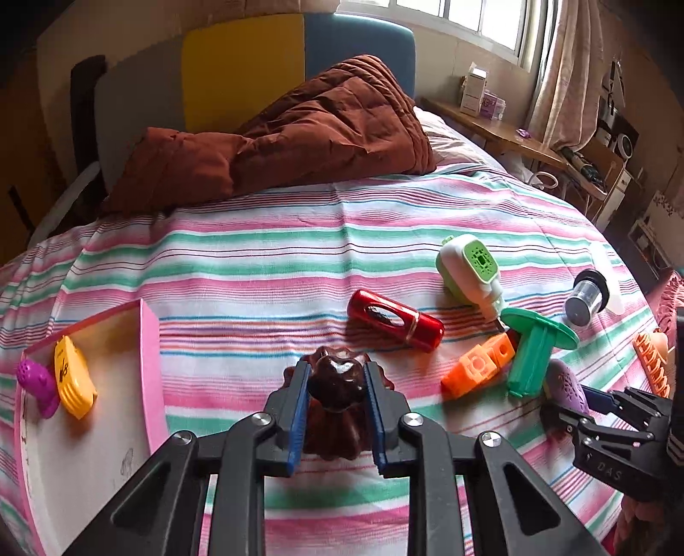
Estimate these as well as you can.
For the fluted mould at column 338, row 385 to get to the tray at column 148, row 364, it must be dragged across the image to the left.
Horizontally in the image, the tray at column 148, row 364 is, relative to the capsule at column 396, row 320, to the left.
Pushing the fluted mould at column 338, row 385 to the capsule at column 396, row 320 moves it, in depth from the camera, farther
